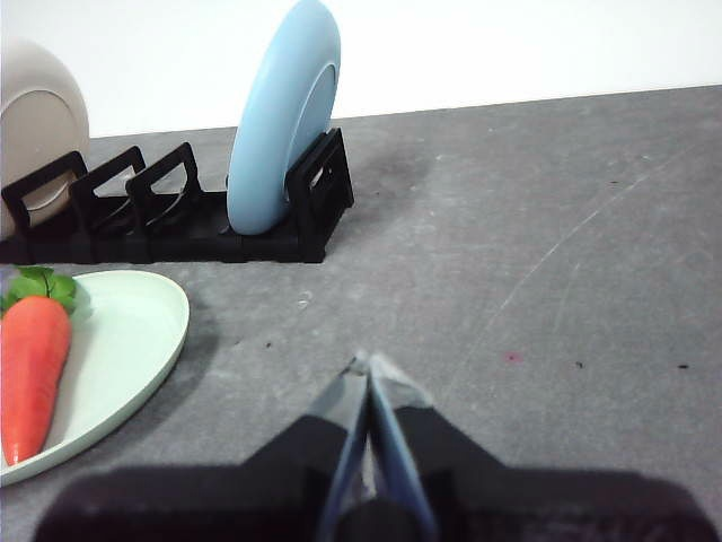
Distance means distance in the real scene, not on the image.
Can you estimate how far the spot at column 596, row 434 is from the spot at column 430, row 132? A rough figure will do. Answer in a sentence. The Euclidean distance from the spot at column 430, row 132 to the spot at column 596, row 434 measures 48 cm.
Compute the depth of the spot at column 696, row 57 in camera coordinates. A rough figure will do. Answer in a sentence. Relative to the camera, the spot at column 696, row 57 sits at a depth of 65 cm.
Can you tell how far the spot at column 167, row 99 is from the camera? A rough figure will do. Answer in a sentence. The camera is separated from the spot at column 167, row 99 by 83 cm.
